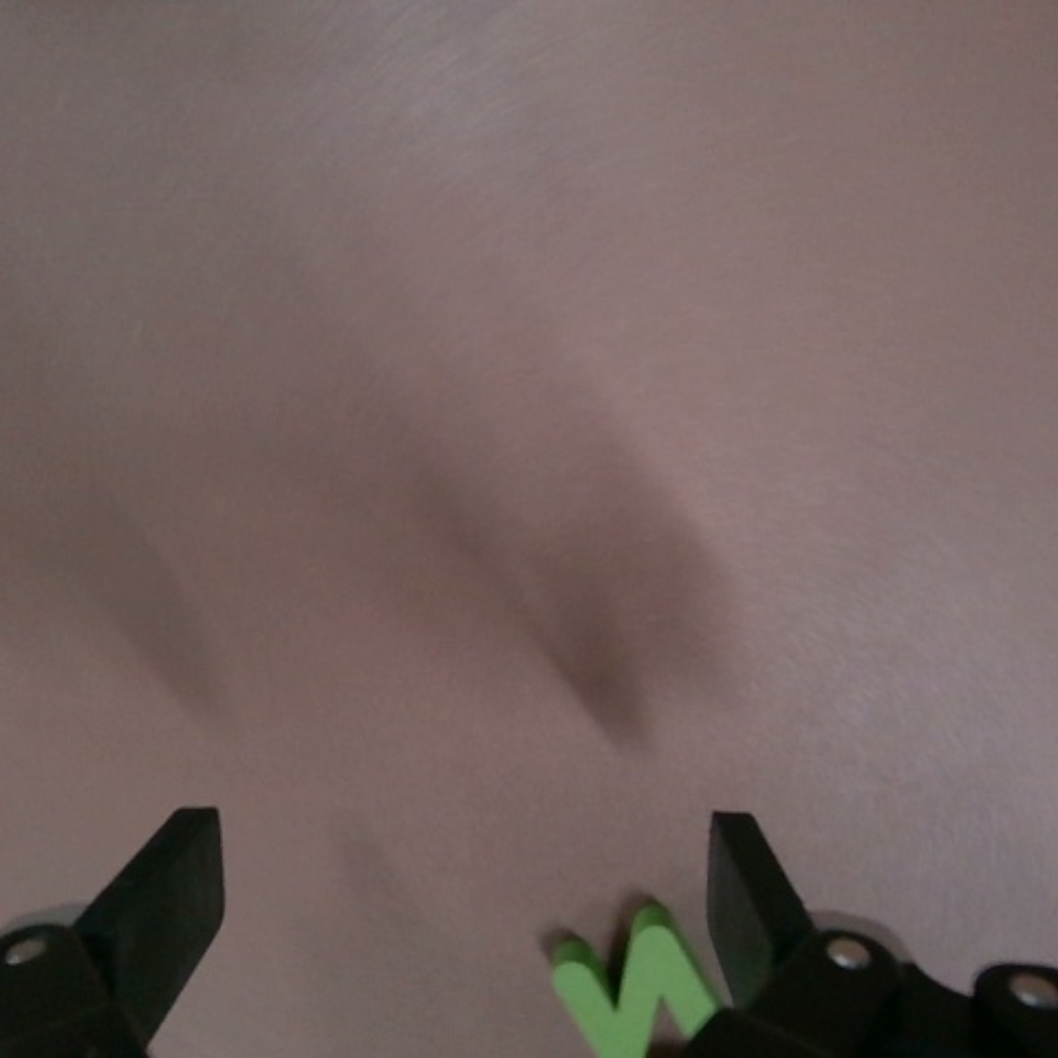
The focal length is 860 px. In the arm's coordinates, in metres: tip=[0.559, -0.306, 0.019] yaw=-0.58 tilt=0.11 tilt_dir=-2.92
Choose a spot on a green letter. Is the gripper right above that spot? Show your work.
Green letter: pixel (660, 968)
Where the gripper would land: (480, 801)
Error right in the image ≈ 0.039 m
Error up in the image ≈ -0.036 m
Image right, in the arm's axes = (cos(yaw), sin(yaw)) = (cos(-0.58), sin(-0.58)) = (0.836, -0.548)
Image up, in the arm's axes = (-sin(yaw), cos(yaw)) = (0.548, 0.836)
Move = error right * image right + error up * image up = 0.039 * (0.836, -0.548) + (-0.036) * (0.548, 0.836) = (0.013, -0.051) m
New position = tip + move = (0.559, -0.306) + (0.013, -0.051) = (0.572, -0.357) m
Length of the move = sqrt(0.013^2 + (-0.051)^2) = 0.053 m
Lined up (within 0.02 m)? 0.053 >= 0.02, so no
